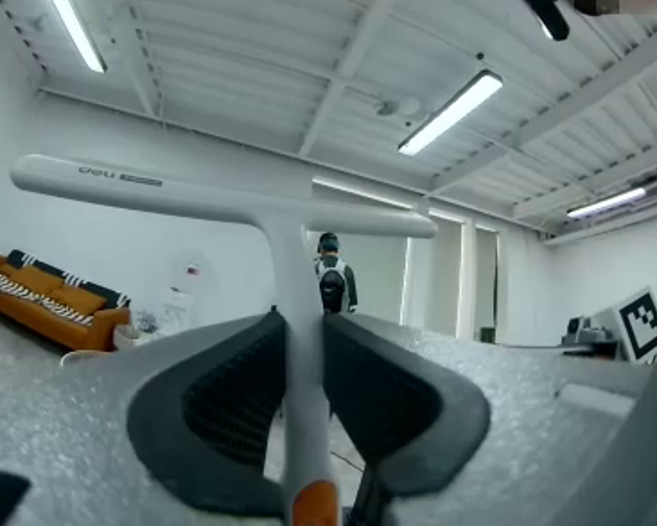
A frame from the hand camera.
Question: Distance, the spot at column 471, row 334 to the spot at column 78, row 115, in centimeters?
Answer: 659.5 centimeters

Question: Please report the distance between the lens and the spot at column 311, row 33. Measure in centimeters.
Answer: 153.1 centimeters

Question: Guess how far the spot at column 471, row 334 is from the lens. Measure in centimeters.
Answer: 418.7 centimeters

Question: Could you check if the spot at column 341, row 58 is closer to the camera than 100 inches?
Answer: yes

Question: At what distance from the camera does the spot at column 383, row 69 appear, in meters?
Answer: 1.831 meters

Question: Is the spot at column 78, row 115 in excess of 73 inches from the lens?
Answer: yes

